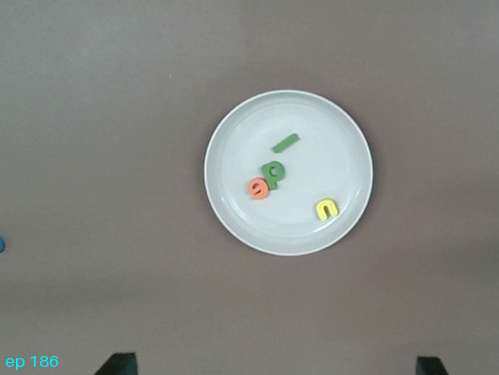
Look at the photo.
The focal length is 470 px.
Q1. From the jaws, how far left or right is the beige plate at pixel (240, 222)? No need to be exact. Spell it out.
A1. Seventy-four millimetres to the left

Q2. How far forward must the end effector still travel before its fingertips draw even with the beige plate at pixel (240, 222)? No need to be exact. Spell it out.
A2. Four hundred twenty millimetres

